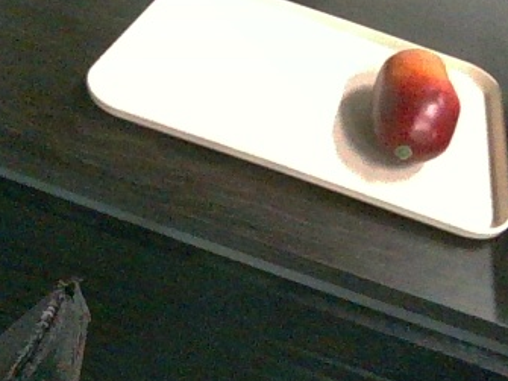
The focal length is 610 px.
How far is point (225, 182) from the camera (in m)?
0.383
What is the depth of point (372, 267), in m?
0.360
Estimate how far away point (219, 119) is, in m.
0.424
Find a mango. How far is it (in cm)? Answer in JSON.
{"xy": [413, 103], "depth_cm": 40.5}
